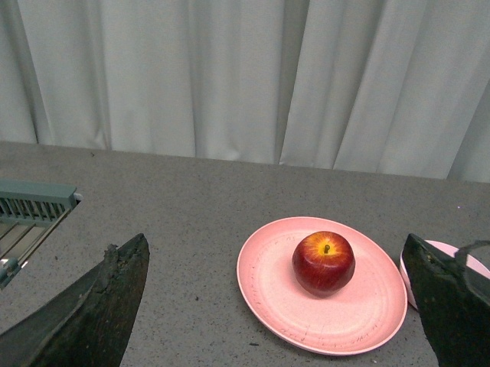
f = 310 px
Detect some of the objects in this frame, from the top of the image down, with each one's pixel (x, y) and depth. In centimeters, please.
- green dish rack: [30, 211], 61.4 cm
- red apple: [323, 263], 37.6 cm
- pink plate: [361, 317], 39.1 cm

